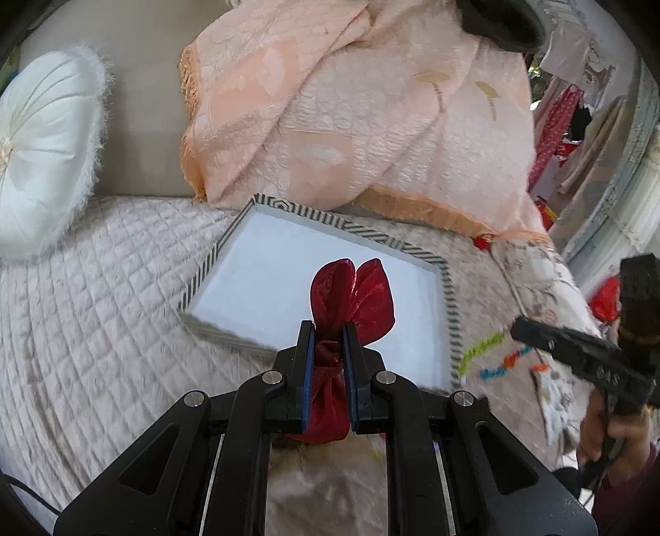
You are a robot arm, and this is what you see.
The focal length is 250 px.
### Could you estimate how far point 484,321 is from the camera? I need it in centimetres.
About 37.8cm from the camera.

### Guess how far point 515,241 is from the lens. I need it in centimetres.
Around 53.2cm.

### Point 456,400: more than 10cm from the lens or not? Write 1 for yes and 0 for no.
0

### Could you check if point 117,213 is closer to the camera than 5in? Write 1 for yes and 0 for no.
0

